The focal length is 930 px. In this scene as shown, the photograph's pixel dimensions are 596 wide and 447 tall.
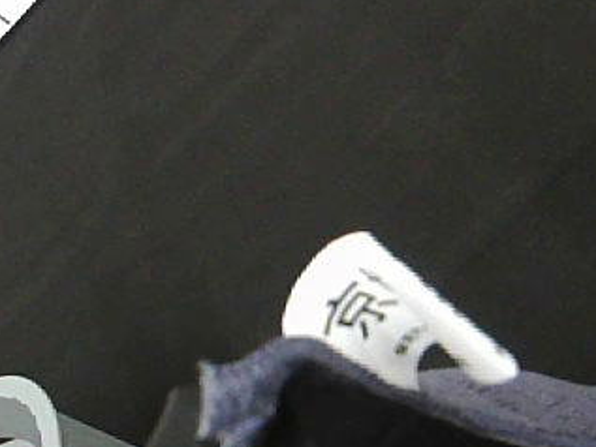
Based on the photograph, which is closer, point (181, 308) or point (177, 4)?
point (181, 308)

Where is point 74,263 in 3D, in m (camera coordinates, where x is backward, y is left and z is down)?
(-0.736, 0.180, 0.033)

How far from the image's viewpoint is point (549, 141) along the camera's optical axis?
0.542 metres

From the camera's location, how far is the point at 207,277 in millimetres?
646

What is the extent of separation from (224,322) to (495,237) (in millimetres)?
190

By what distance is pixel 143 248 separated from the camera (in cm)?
69.6

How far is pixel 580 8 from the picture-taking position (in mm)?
568

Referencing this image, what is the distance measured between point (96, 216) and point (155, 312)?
0.125 m

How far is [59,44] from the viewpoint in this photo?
0.892m

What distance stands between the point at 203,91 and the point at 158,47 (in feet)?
0.287

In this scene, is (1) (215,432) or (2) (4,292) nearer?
(1) (215,432)

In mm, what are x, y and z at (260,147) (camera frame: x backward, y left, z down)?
(-671, 27, -55)

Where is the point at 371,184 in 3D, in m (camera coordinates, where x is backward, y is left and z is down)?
(-0.600, -0.047, -0.025)

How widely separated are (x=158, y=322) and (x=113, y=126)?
0.208 metres

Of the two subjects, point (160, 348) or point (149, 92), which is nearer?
point (160, 348)

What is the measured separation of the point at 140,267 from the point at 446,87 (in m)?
0.260

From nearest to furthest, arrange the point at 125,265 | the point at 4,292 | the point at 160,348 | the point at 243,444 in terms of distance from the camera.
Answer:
the point at 243,444 < the point at 160,348 < the point at 125,265 < the point at 4,292

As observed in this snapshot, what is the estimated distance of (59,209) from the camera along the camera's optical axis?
2.551ft

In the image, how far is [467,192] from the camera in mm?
557

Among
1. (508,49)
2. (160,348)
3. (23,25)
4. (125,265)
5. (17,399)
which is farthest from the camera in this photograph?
(23,25)

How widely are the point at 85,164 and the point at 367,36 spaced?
0.904 ft

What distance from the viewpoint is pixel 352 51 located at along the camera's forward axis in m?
0.659

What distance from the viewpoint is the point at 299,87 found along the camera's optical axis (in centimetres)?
67.5
